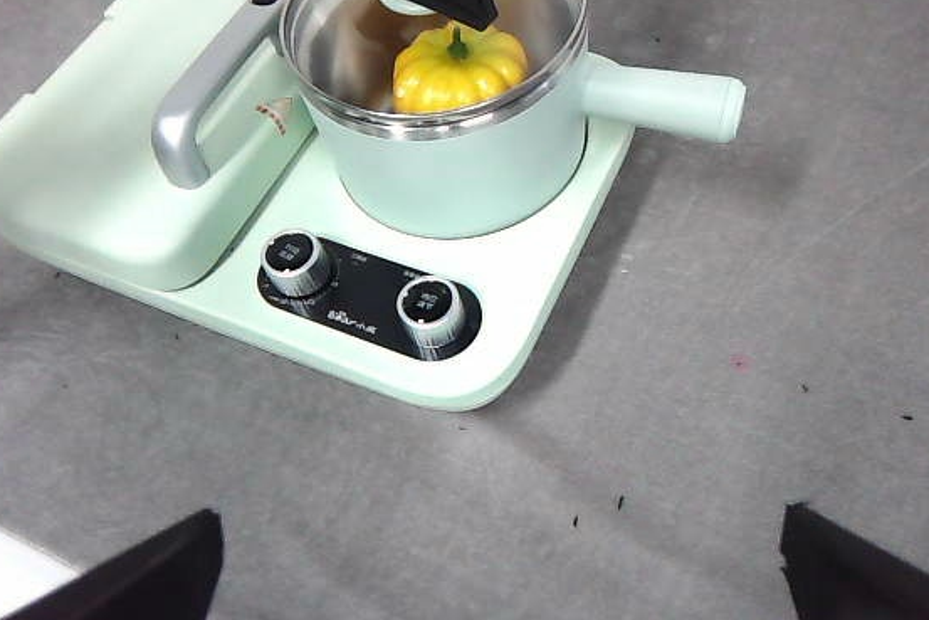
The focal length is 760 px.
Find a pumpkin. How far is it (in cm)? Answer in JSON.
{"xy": [457, 69], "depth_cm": 42.0}
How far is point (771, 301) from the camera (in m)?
0.451
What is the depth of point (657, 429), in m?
0.421
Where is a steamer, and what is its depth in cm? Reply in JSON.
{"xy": [454, 175], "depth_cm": 38.5}
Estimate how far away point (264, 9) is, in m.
0.431
